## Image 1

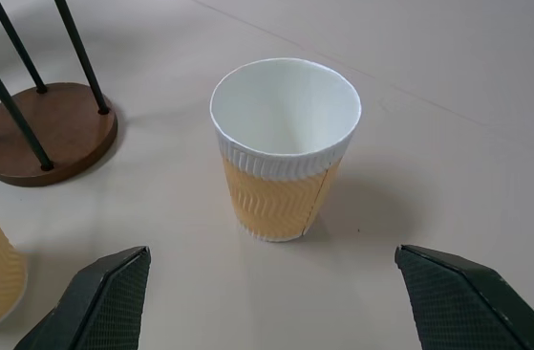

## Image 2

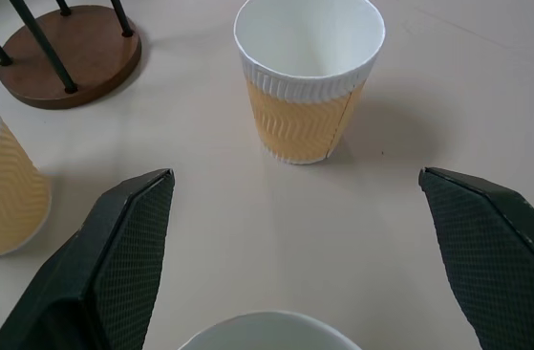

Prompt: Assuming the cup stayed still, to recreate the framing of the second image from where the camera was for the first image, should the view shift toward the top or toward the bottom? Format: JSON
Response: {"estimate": "toward the bottom"}

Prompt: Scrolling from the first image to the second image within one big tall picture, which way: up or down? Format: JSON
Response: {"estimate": "down"}

